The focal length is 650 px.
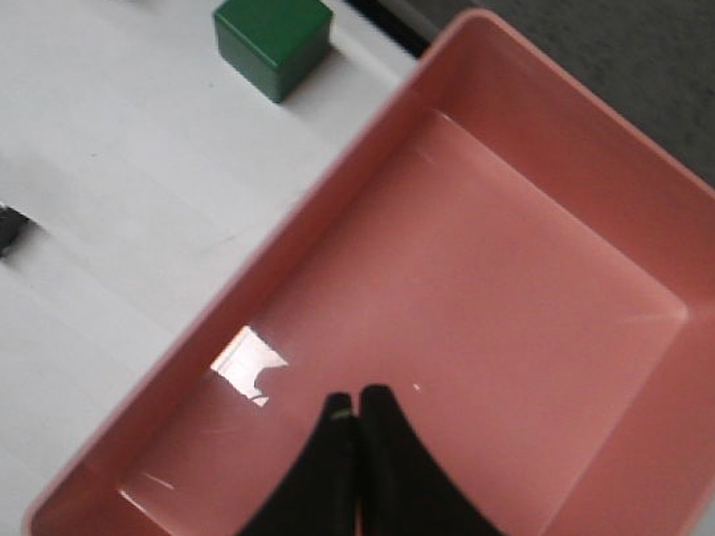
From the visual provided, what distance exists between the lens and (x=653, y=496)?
33.8 centimetres

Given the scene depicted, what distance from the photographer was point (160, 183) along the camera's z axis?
38.7 cm

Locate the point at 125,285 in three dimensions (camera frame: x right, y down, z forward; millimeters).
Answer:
(-134, 10, 377)

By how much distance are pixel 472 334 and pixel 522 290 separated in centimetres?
4.3

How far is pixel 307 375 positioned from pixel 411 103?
0.539 feet

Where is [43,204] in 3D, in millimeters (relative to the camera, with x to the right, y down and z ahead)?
(-181, -37, 377)

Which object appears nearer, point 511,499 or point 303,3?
point 303,3

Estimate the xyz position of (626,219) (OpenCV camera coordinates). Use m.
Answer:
(0.156, -0.028, 0.380)

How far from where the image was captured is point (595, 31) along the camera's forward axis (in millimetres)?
333

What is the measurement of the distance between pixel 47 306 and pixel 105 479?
106 mm

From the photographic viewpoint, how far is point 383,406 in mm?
104

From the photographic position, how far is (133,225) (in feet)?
1.254

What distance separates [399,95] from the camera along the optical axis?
11.84 inches

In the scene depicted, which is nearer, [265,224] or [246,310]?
[246,310]

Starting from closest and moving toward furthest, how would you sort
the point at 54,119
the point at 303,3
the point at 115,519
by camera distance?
the point at 115,519 → the point at 303,3 → the point at 54,119

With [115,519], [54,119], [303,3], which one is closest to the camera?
[115,519]

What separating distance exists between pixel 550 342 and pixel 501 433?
64 millimetres

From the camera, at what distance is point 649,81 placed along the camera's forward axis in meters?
0.334

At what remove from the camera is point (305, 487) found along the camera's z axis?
3.21 inches

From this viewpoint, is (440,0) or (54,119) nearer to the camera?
(440,0)

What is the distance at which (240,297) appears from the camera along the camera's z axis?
0.309 m

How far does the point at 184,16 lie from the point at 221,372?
0.218 meters

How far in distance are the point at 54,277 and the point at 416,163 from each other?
0.733 ft
